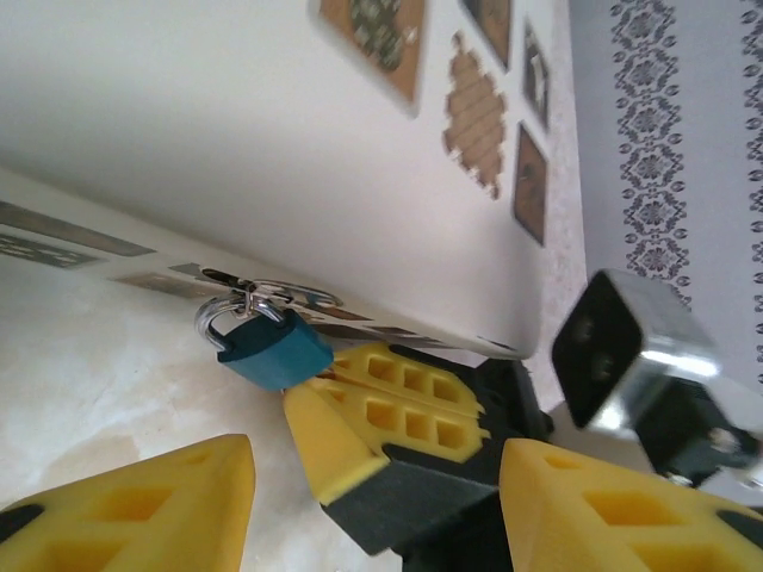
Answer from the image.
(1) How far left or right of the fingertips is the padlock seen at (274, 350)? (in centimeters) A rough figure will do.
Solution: 3 cm left.
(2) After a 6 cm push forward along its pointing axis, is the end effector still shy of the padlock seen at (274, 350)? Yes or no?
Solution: No.
